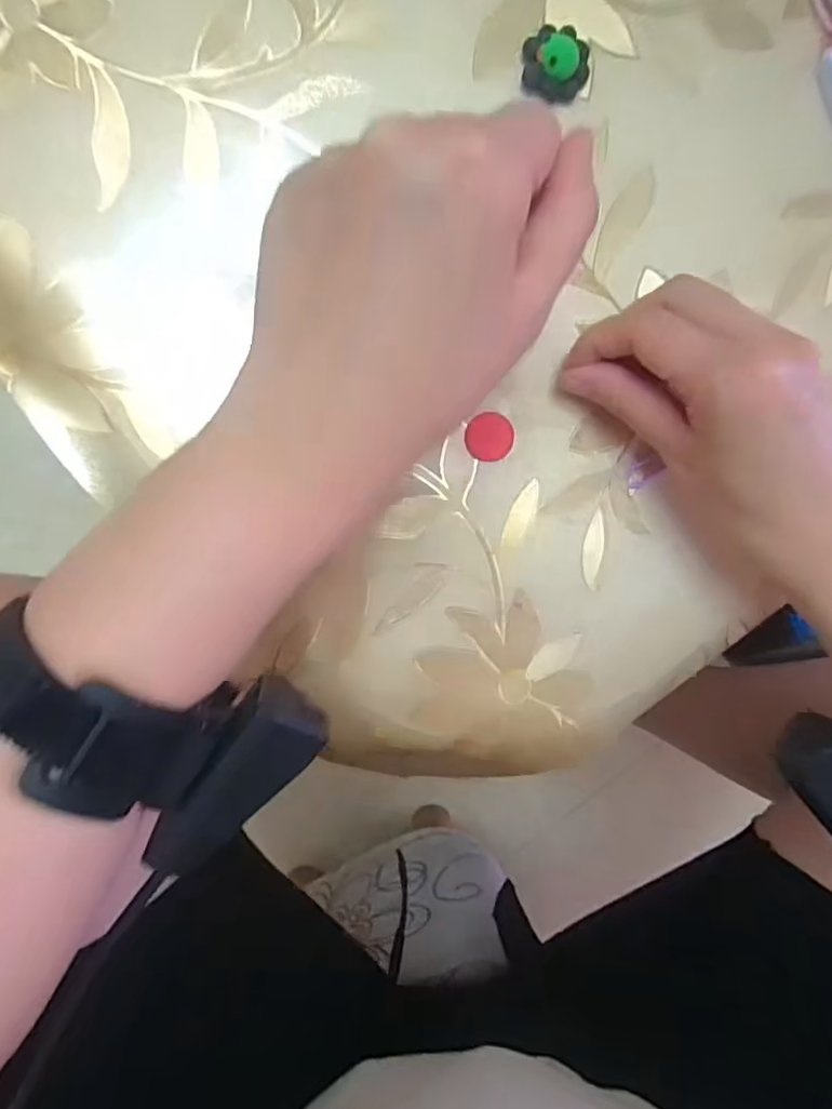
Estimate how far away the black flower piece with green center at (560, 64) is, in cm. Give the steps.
Edges: (550, 24), (550, 105)
Actual span ~ 3.6 cm
Span in pixels = 105 - 24 = 81 px
Focal length ~ 650 px
Distance = focal length * actual span / span in pixels = 650 * 3.6 / 81 = 28.9 cm
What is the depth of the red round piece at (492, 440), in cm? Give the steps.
Edges: (489, 411), (489, 463)
Actual span ~ 2.4 cm
Span in pixels = 463 - 411 = 52 px
Distance = focal length * actual span / span in pixels = 650 * 2.4 / 52 = 30.0 cm
